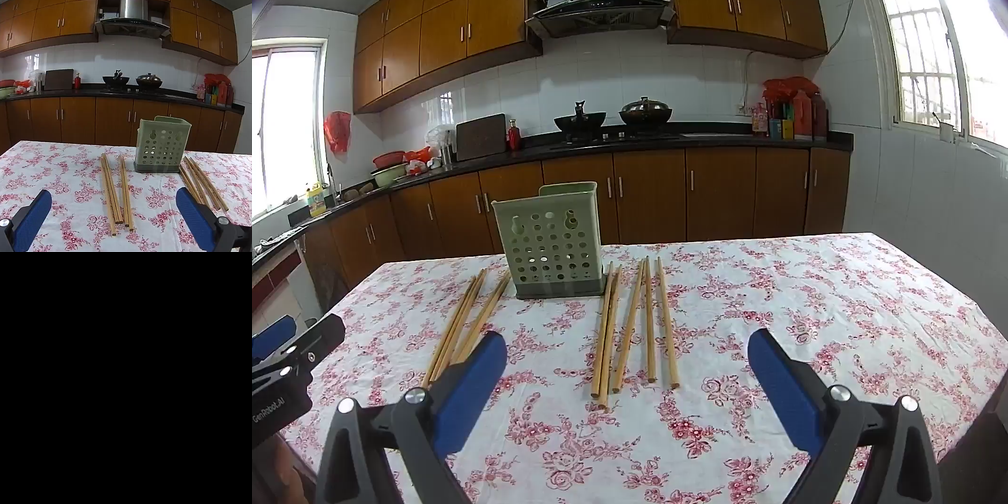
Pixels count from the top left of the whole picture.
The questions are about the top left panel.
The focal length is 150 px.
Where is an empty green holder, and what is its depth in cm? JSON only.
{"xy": [160, 144], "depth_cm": 35.6}
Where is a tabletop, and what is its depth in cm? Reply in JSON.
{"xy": [41, 173], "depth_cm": 34.5}
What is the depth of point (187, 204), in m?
0.090
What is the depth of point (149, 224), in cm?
22.9
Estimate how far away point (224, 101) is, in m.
1.538
